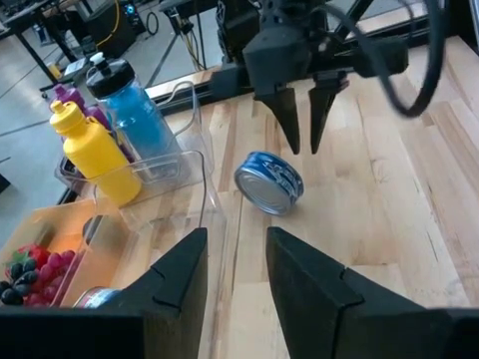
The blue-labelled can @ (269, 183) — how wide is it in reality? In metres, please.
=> 0.078
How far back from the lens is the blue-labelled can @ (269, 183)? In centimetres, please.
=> 37.5
